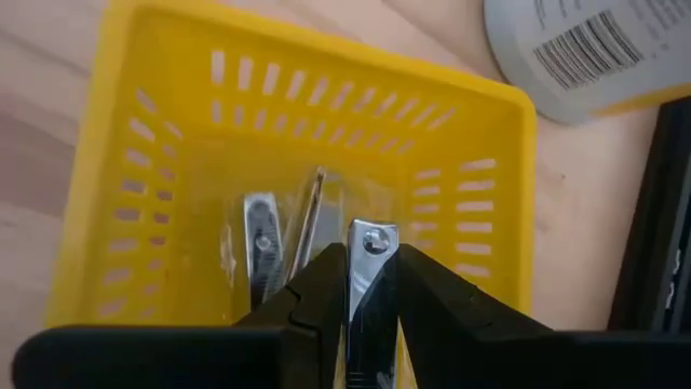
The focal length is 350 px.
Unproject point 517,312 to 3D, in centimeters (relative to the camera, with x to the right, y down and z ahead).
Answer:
(3.3, 2.2, 6.5)

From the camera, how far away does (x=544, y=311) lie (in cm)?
17.5

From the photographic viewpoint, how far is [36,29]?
117 mm

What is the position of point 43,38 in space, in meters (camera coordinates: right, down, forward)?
(-0.100, -0.053, 0.117)

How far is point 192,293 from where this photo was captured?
12.2 centimetres

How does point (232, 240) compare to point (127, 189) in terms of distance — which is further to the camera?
point (232, 240)

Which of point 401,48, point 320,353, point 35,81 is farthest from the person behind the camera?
point 401,48

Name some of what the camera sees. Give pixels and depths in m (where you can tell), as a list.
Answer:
- small yellow bin (162, 129): 0.099 m
- silver nail clipper (373, 240)

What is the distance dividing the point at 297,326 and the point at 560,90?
168 millimetres

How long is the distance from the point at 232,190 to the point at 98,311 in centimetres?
6.3

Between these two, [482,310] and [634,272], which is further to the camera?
[634,272]

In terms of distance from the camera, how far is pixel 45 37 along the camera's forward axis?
118 mm

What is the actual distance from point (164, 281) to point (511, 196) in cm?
11.4

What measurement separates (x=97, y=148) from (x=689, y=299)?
0.910ft

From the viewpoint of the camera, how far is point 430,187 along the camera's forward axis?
0.136m

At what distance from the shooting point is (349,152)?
0.139 meters

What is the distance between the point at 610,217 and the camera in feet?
0.639

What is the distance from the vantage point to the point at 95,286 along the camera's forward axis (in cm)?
7.1
